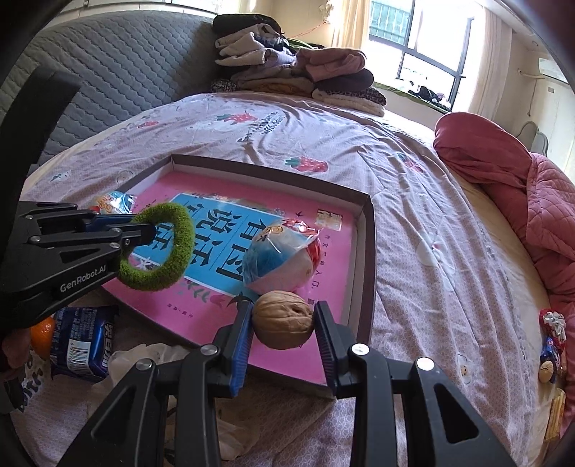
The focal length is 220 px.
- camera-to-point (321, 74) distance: 81.1 centimeters
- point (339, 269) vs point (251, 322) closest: point (251, 322)
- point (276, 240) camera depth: 14.6 centimeters
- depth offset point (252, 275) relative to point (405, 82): -176.4 centimeters
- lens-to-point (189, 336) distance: 14.0 centimeters
